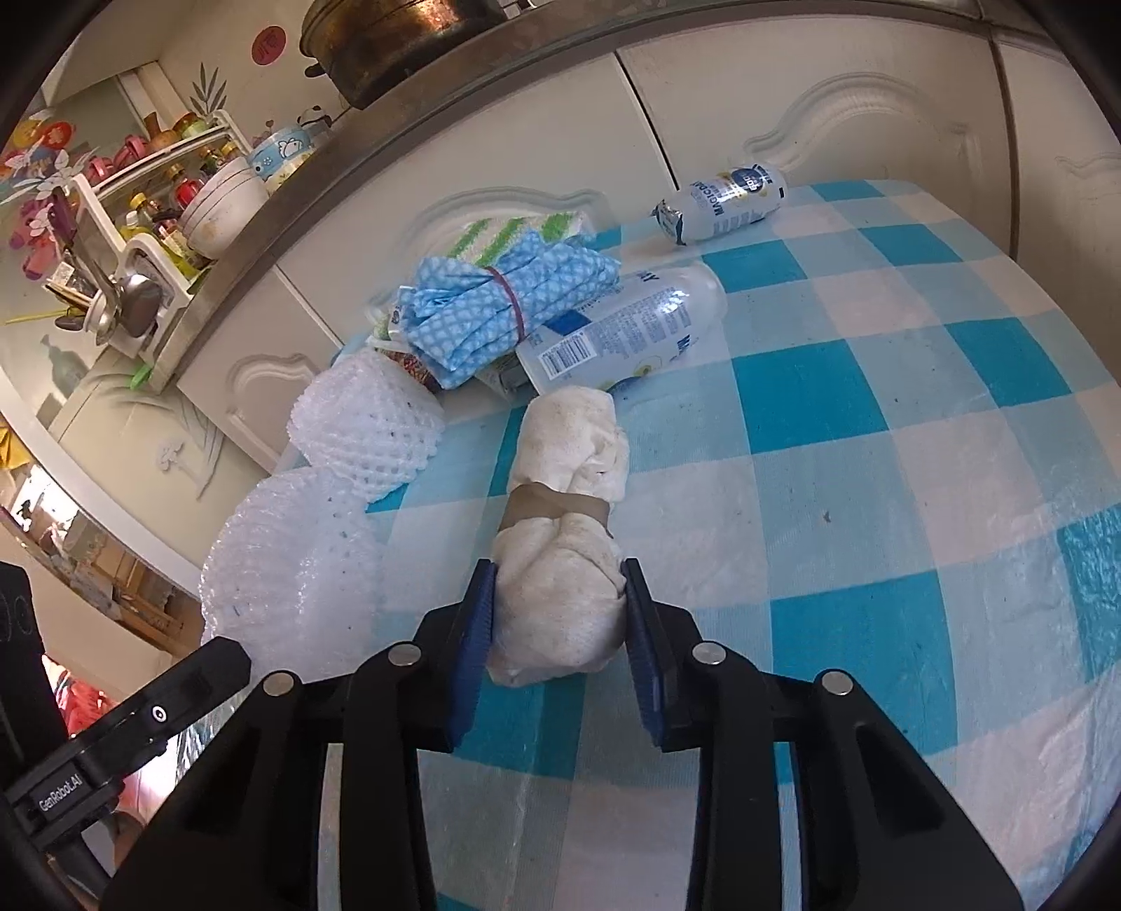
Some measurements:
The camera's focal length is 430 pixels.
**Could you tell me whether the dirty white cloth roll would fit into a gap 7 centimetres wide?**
yes

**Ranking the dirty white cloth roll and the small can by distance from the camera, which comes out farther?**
the small can

